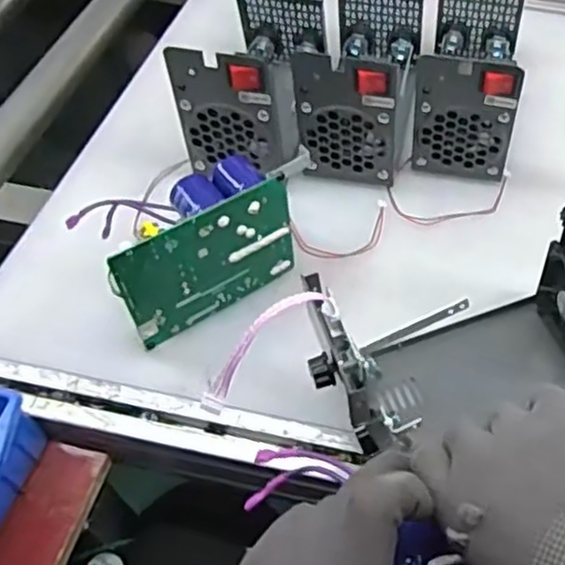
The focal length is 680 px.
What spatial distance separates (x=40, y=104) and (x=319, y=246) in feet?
1.372

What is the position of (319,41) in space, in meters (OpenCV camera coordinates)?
(0.045, -0.271, 0.749)

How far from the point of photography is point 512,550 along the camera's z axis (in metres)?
0.259

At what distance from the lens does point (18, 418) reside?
0.533 metres

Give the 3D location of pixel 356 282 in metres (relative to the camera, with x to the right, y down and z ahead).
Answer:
(0.070, -0.001, 0.604)

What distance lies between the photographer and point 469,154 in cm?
62.2

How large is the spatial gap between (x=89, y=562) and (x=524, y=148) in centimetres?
56.8

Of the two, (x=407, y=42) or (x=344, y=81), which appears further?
(x=407, y=42)

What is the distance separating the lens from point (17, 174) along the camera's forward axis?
2.764ft

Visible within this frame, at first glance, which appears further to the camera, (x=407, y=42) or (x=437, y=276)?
(x=407, y=42)

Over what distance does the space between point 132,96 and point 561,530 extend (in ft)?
2.221

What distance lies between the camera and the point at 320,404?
53.6 cm

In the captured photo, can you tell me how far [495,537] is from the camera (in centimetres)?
26.6

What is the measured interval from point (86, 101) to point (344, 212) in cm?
45.3

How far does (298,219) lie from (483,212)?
179mm

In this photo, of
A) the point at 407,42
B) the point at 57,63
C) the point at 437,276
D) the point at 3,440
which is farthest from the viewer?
the point at 57,63

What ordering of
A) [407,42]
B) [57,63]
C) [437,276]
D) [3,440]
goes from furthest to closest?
[57,63]
[407,42]
[437,276]
[3,440]

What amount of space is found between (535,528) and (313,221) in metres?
0.415

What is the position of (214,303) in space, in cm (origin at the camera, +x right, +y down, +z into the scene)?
(-5.1, 1.6, 59.0)

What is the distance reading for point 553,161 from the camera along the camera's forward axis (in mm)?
659

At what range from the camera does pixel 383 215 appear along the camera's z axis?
640 millimetres

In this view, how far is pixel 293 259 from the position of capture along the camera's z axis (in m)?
0.616
